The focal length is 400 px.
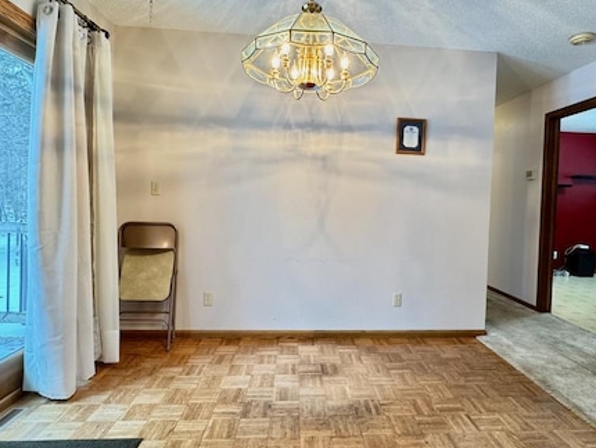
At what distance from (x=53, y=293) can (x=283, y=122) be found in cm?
197

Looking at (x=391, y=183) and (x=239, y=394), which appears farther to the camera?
(x=391, y=183)

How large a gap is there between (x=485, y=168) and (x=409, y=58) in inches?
45.6

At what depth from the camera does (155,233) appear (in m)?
3.25

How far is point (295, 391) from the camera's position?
246 centimetres

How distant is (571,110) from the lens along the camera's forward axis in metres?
3.65

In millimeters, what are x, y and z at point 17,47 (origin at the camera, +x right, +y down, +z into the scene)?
(-1529, -970, 2260)

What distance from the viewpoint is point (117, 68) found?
3.20 m

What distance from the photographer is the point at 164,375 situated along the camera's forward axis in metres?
2.71

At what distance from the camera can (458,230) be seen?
3374mm

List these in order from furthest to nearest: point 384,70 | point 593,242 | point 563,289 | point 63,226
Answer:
1. point 593,242
2. point 563,289
3. point 384,70
4. point 63,226

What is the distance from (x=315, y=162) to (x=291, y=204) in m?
0.40

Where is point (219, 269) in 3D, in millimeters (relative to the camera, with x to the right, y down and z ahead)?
(-631, 371, 3338)

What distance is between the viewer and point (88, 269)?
250 centimetres

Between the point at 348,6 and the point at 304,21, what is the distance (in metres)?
1.21

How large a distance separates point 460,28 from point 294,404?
285cm

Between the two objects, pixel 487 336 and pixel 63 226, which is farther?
pixel 487 336

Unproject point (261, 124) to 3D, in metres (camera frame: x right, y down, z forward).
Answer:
(-0.29, -0.82, 3.25)

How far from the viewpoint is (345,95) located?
3.24 m

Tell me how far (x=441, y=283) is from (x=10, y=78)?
3.32 m

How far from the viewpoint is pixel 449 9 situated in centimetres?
257

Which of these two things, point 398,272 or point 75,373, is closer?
point 75,373

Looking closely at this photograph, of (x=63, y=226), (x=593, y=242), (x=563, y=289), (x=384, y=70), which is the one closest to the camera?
(x=63, y=226)
